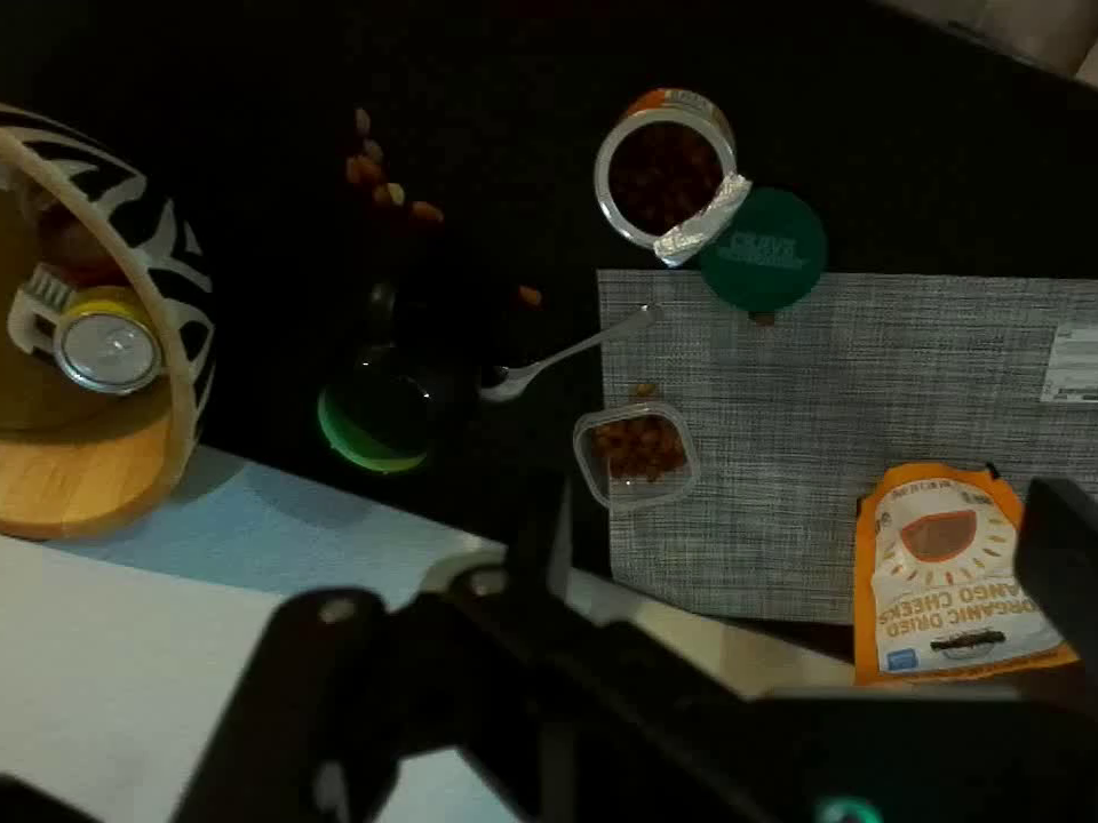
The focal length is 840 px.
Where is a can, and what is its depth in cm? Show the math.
Position in the image: (106, 344)
Edges: (82, 292), (125, 394)
Apparent size = √((125 - 82)² + (394 - 292)²) = 111 px
True size ≈ 6.3 cm
Depth = focal length · true size / apparent size = 840 · 6.3 / 111 = 47.7 cm
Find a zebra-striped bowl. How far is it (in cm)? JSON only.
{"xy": [36, 458], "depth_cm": 60.8}
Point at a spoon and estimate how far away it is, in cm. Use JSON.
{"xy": [518, 375], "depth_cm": 64.8}
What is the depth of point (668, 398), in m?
0.65
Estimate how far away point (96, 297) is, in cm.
48.8
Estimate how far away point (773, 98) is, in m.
0.53
